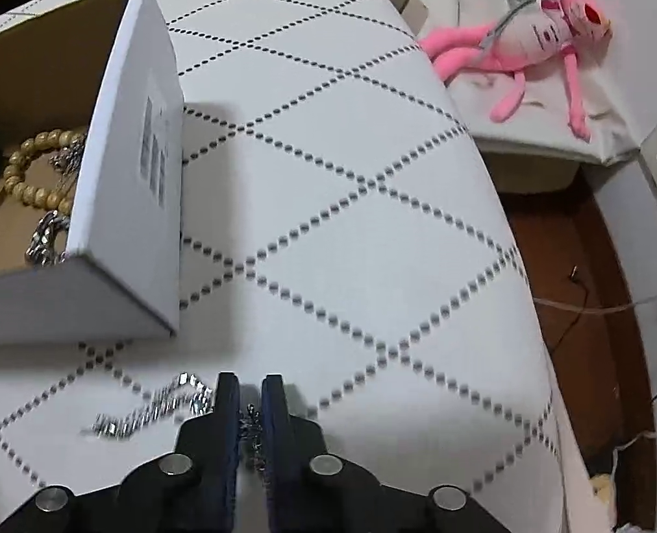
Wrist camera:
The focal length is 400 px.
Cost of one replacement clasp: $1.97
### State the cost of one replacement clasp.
$1.97

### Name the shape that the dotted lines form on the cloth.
The dotted lines form diamonds.

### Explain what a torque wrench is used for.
A torque wrench is used to tighten nuts and bolts to a set torque.

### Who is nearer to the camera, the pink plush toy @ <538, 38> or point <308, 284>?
It's point <308, 284>.

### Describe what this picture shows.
A black gripper reaches over a silver chain on a white patterned cloth, with an open box of jewellery to the left and a pink plush toy in the background.

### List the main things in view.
Open box, beaded bracelet, silver chains, pink plush toy, patterned cloth, black gripper

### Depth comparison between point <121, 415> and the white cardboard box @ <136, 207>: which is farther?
Point <121, 415>, it's more distant.

